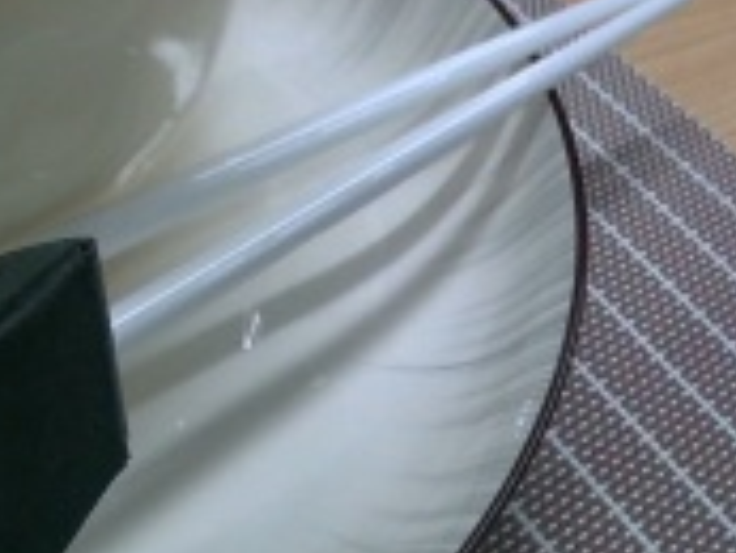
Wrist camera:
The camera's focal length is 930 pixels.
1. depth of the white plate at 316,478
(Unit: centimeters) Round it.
approx. 13 centimeters
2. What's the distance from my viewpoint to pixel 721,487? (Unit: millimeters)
approx. 140 millimeters
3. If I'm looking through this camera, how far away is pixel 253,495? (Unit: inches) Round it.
approx. 5 inches
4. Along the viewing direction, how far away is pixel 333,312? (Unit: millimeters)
approx. 149 millimeters
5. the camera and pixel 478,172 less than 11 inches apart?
yes
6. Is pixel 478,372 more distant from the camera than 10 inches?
no
